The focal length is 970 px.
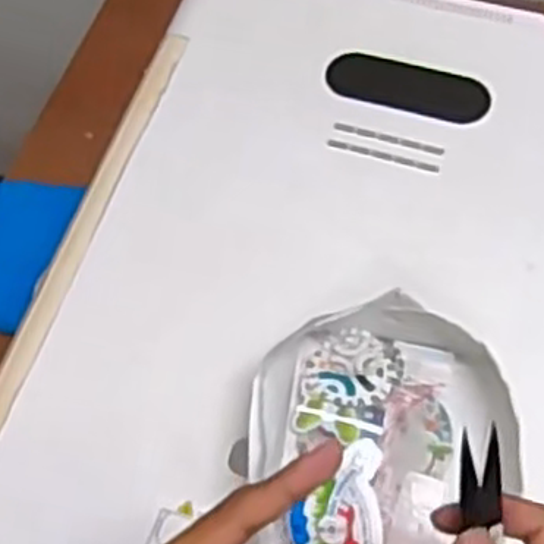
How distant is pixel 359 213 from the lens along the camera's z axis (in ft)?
2.250

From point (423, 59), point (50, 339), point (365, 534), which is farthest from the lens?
point (423, 59)

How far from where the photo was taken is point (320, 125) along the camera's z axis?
0.719m

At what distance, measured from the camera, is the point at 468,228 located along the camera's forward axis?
675mm

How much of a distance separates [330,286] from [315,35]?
0.213 meters

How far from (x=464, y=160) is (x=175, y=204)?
20.9 centimetres

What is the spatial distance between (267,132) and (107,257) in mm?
152

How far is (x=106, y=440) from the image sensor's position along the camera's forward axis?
63.6cm

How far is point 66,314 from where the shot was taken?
667 millimetres

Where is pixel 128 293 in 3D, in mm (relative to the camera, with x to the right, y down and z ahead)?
(-101, 15, 674)

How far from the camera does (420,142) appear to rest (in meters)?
0.706

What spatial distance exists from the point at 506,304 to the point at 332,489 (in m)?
0.298

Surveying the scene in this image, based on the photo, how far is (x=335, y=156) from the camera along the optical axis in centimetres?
70.6

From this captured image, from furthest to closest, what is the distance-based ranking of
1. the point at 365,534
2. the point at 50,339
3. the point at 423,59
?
the point at 423,59, the point at 50,339, the point at 365,534

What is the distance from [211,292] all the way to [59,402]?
0.420ft

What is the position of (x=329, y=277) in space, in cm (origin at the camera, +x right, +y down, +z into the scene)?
(3.9, 0.4, 66.8)

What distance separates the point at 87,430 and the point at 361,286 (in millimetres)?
207

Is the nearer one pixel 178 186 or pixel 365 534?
pixel 365 534

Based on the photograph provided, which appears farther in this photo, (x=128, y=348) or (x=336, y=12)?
(x=336, y=12)

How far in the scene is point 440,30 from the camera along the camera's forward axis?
29.59 inches

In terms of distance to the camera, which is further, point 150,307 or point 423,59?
point 423,59

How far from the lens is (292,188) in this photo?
27.64 inches

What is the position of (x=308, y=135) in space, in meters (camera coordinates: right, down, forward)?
(0.027, -0.100, 0.715)
